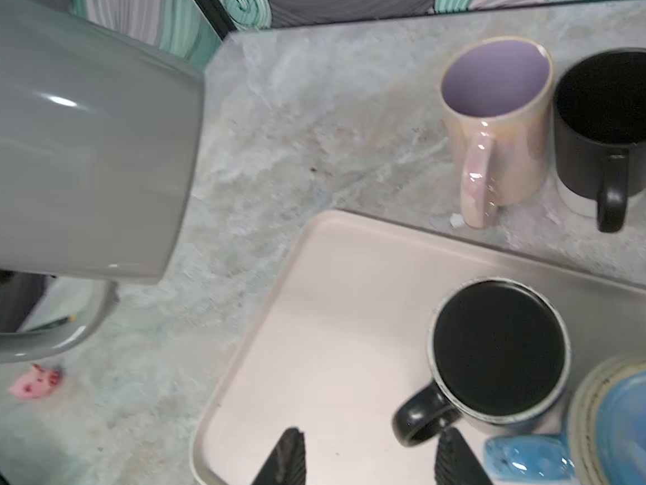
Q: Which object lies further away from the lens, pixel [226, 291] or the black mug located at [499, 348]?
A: That would be pixel [226, 291].
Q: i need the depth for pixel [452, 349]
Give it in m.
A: It's 0.222 meters away.
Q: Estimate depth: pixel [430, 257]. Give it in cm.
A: Depth: 35.6 centimeters.
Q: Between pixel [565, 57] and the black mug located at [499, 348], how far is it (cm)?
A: Just about 37.1 centimeters.
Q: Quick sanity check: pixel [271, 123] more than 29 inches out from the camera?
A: no
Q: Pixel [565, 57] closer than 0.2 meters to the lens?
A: no
